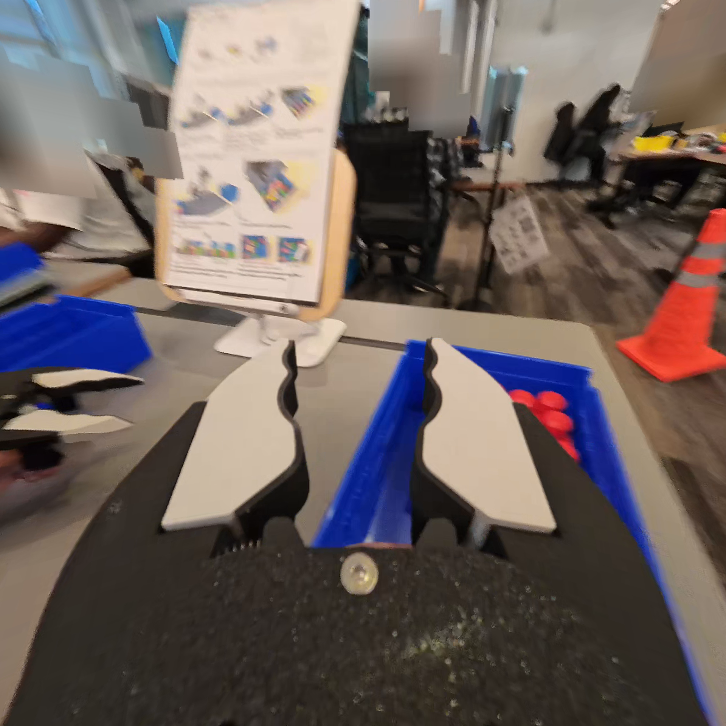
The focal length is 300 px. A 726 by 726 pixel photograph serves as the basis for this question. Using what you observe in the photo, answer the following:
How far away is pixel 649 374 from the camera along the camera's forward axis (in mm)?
1484

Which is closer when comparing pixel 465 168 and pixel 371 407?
pixel 371 407

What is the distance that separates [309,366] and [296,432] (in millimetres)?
464

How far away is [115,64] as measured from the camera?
15.186 ft

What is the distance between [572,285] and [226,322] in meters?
2.530

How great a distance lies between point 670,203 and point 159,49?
738.3 cm

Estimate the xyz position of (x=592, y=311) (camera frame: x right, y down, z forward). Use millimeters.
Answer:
(1494, -336, 1984)

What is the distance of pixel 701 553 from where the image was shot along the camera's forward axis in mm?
282

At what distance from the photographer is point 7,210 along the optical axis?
3.478 feet

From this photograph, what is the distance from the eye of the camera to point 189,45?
1.555ft

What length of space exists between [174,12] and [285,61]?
6.600 metres

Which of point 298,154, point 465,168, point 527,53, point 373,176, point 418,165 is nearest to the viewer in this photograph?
point 298,154

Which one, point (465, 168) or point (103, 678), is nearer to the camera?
point (103, 678)

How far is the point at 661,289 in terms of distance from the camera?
2168 millimetres

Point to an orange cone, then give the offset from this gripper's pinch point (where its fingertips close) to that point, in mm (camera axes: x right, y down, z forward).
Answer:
[683,310], offset (1405, -220, 1190)

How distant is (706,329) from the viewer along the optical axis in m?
1.360

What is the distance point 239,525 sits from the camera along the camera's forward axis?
0.202 feet

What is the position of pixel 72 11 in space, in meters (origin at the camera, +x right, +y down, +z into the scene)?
(-3.937, -4.763, 4.133)
